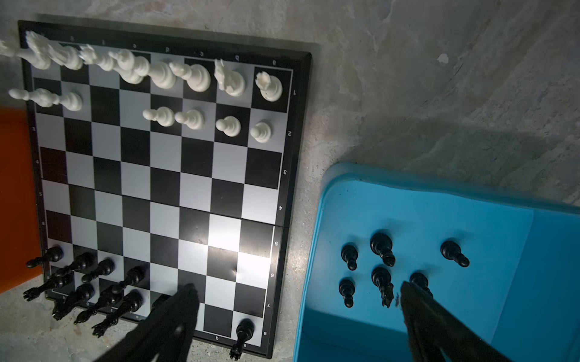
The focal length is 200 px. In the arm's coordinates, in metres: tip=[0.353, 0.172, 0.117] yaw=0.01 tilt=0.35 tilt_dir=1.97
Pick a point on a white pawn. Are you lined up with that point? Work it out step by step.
White pawn: at (228, 125)
Where the gripper would land: (310, 215)
Offset right in the picture ≈ -0.065 m
Offset up in the picture ≈ 0.080 m
Picture right, in the arm's axes = (cos(yaw), sin(yaw)) = (cos(0.01), sin(0.01)) = (1.000, 0.010)
Picture up, in the arm's axes = (-sin(yaw), cos(yaw)) = (-0.010, 1.000)
Move = offset right · picture right + offset up · picture up = -0.065 · (1.000, 0.010) + 0.080 · (-0.010, 1.000) = (-0.066, 0.079) m
Goal = tip + move = (0.353, 0.172) + (-0.066, 0.079) = (0.287, 0.251) m
Distance to move = √((-0.066)² + 0.079²) = 0.103 m
Lined up (within 0.02 m)? 0.103 ≥ 0.02, so no
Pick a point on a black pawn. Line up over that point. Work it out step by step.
Black pawn: at (450, 246)
Where the gripper would land: (310, 215)
Offset right in the picture ≈ 0.125 m
Offset up in the picture ≈ -0.019 m
Picture right, in the arm's axes = (cos(yaw), sin(yaw)) = (cos(0.01), sin(0.01)) = (1.000, 0.010)
Picture up, in the arm's axes = (-sin(yaw), cos(yaw)) = (-0.010, 1.000)
Move = offset right · picture right + offset up · picture up = 0.125 · (1.000, 0.010) + (-0.019) · (-0.010, 1.000) = (0.125, -0.018) m
Goal = tip + move = (0.353, 0.172) + (0.125, -0.018) = (0.478, 0.154) m
Distance to move = √(0.125² + (-0.018)²) = 0.126 m
Lined up before moving (within 0.02 m)? 0.126 ≥ 0.02, so no
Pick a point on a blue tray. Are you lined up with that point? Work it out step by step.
Blue tray: at (514, 297)
Where the gripper would land: (310, 215)
Offset right in the picture ≈ 0.182 m
Offset up in the picture ≈ -0.062 m
Picture right, in the arm's axes = (cos(yaw), sin(yaw)) = (cos(0.01), sin(0.01)) = (1.000, 0.010)
Picture up, in the arm's axes = (-sin(yaw), cos(yaw)) = (-0.010, 1.000)
Move = offset right · picture right + offset up · picture up = 0.182 · (1.000, 0.010) + (-0.062) · (-0.010, 1.000) = (0.183, -0.060) m
Goal = tip + move = (0.353, 0.172) + (0.183, -0.060) = (0.536, 0.112) m
Distance to move = √(0.183² + (-0.060)²) = 0.193 m
Lined up (within 0.02 m)? 0.193 ≥ 0.02, so no
